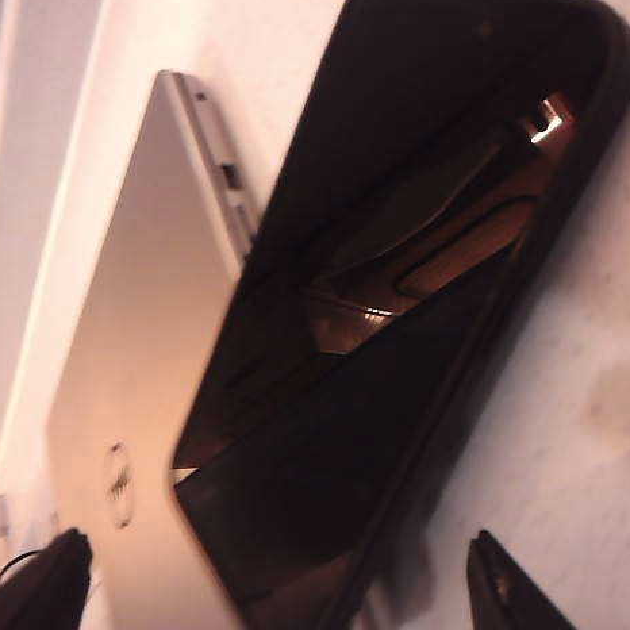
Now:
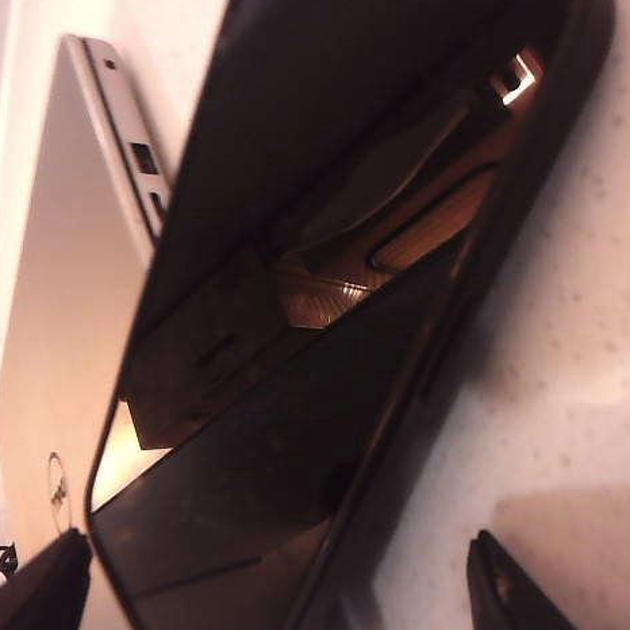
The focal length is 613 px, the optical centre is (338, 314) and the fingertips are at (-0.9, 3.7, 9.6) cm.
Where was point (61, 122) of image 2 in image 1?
[153, 146]
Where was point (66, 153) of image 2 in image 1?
[157, 174]
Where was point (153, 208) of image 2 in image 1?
[239, 220]
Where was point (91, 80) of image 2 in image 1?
[185, 111]
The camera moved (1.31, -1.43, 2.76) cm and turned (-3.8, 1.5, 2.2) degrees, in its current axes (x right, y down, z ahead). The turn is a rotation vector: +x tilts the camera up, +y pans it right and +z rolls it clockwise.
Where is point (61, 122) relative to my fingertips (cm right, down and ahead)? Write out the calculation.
Match in image 1: (153, 146)
Lens distortion: small
With the camera's turn undone = (153, 146) rotated by (3.8, -1.5, -2.2) degrees = (124, 108)
Parallax in x = 124 - 61 = 63 px
Pixels from centre = 124 - 338 = -214 px
Depth = (focal length * move right - pixels from centre * move ahead) / parallax = (613 * 1.31 - (-214) * 2.76) / 63 = (803.03 - (-590.64)) / 63 = 1393.67 / 63 = 22.1 cm
Right of the camera = (x - centre x) * depth / focal length = (61 - 338) * 22.1 / 613 = -10.0 cm
Down from the camera = (y - centre y) * depth / focal length = (122 - 314) * 22.1 / 613 = -6.9 cm
From the fingertips = (right, down, depth) - fingertips = (-10.0, -6.9, 22.1) - (-0.9, 3.7, 9.6) = (-9.1, -10.6, 12.5) cm
If I closed now, would that point be between the fingertips? no
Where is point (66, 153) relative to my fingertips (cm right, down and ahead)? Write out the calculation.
Match in image 1: (157, 174)
Lens distortion: small
With the camera's turn undone = (157, 174) rotated by (3.8, -1.5, -2.2) degrees = (130, 137)
Parallax in x = 130 - 66 = 64 px
Pixels from centre = 130 - 338 = -208 px
Depth = (focal length * move right - pixels from centre * move ahead) / parallax = (613 * 1.31 - (-208) * 2.76) / 64 = (803.03 - (-574.08)) / 64 = 1377.11 / 64 = 21.5 cm
Right of the camera = (x - centre x) * depth / focal length = (66 - 338) * 21.5 / 613 = -9.5 cm
Down from the camera = (y - centre y) * depth / focal length = (153 - 314) * 21.5 / 613 = -5.6 cm
From the fingertips = (right, down, depth) - fingertips = (-9.5, -5.6, 21.5) - (-0.9, 3.7, 9.6) = (-8.6, -9.3, 11.9) cm
If I closed now, would that point be between the fingertips? no
